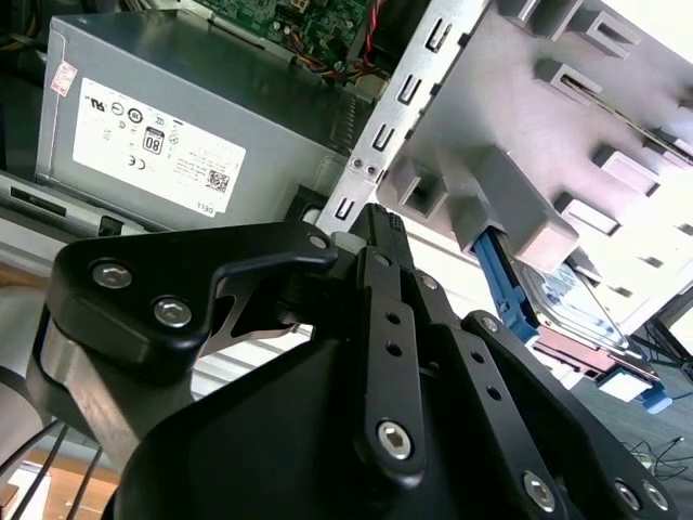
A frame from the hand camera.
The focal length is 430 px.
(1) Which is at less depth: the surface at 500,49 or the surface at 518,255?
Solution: the surface at 518,255
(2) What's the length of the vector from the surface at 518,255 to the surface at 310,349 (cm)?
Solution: ~19 cm
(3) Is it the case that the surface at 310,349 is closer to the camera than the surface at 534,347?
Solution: yep
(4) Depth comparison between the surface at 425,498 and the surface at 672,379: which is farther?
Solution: the surface at 672,379
